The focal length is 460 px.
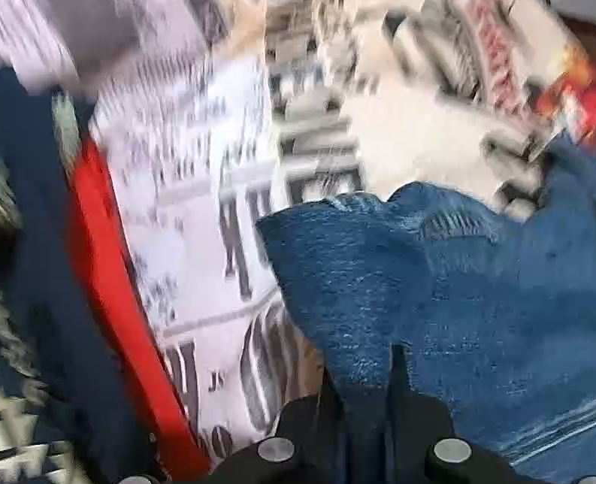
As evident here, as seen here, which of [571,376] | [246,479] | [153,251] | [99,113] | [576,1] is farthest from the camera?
[576,1]

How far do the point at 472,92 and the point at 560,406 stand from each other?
0.874 ft

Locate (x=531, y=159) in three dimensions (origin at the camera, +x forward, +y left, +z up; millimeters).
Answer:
(263, -147, 53)

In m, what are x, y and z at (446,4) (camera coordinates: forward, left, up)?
(0.347, -0.122, 0.207)

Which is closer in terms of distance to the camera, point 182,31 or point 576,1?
point 182,31

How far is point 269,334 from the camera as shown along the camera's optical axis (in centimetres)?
20.9

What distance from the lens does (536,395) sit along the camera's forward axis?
167 mm

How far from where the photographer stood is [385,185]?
0.230 metres

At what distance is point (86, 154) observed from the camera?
0.216 m

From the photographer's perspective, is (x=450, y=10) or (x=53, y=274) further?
(x=450, y=10)

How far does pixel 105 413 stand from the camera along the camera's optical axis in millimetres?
132

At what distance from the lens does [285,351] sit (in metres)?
0.203

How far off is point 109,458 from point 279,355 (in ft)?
0.312

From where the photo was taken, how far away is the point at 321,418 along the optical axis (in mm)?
88

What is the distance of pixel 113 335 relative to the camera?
0.593 feet

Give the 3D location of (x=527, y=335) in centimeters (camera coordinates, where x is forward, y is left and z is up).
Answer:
(17.9, -9.8, -4.1)

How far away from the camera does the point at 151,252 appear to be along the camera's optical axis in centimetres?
23.7

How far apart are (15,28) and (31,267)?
213 mm

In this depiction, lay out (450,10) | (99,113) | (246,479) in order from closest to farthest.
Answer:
(246,479) → (99,113) → (450,10)

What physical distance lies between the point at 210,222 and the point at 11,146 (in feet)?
0.363

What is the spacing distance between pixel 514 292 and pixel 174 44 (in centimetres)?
28.5

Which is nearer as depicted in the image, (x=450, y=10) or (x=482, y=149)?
(x=482, y=149)

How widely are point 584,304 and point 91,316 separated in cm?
21.7
